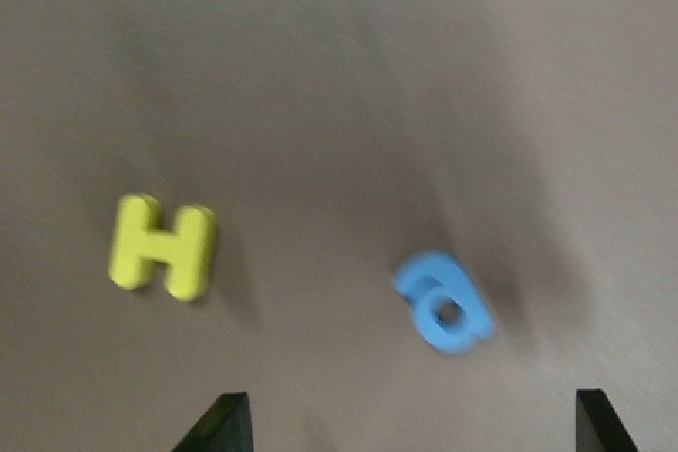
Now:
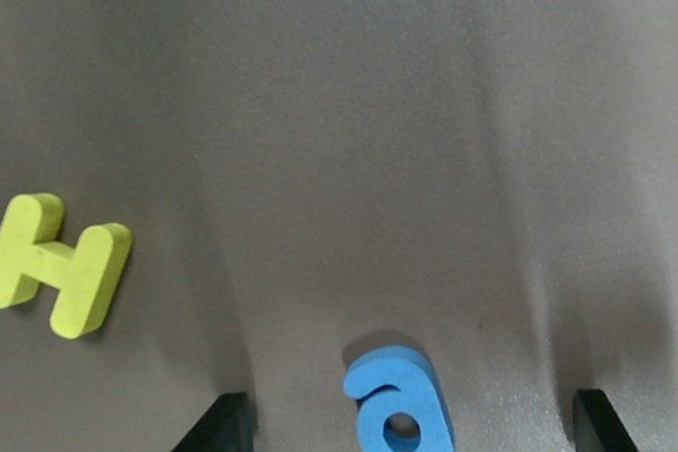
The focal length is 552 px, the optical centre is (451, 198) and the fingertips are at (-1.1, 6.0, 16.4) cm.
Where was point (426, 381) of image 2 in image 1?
[460, 273]
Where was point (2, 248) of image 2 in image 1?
[119, 237]
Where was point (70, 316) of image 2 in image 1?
[183, 282]
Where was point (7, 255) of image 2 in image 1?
[124, 242]
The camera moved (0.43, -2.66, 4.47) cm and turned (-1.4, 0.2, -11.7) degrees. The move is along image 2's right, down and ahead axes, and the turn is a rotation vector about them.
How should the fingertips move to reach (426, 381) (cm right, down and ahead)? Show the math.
Same point in image 1: (460, 273)
Lens distortion: small
Corrected for the turn = (460, 273) rotated by (1.4, -0.2, 11.7) degrees = (444, 259)
Shift in y = 259 - 381 = -122 px
Pixels from centre = 259 - 198 = 61 px
Depth = (focal length * move down - pixels from centre * move ahead) / shift = (552 * (-2.66) - 61 * 4.47) / (-122) = (-1468.32 - 272.67) / (-122) = -1740.99 / (-122) = 14.3 cm
Right of the camera = (x - centre x) * depth / focal length = (426 - 451) * 14.3 / 552 = -0.6 cm
Down from the camera = (y - centre y) * depth / focal length = (381 - 198) * 14.3 / 552 = 4.7 cm
From the fingertips = (right, down, depth) - fingertips = (-0.6, 4.7, 14.3) - (-1.1, 6.0, 16.4) = (0.5, -1.3, -2.1) cm
Between the fingers? maybe
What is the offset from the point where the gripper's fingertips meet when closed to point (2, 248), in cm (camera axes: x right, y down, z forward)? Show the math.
Same point in image 1: (119, 237)
Lens distortion: small
Corrected for the turn = (119, 237) rotated by (1.4, -0.2, 11.7) degrees = (117, 155)
Shift in x = 117 - 2 = 115 px
Pixels from centre = 117 - 451 = -334 px
Depth = (focal length * move right - pixels from centre * move ahead) / shift = (552 * 0.43 - (-334) * 4.47) / 115 = (237.36 - (-1492.98)) / 115 = 1730.34 / 115 = 15.0 cm
Right of the camera ~ -12.4 cm
Down from the camera ~ 1.4 cm
From the fingertips = (right, down, depth) - fingertips = (-12.4, 1.4, 15.0) - (-1.1, 6.0, 16.4) = (-11.3, -4.6, -1.4) cm
Between the fingers? no
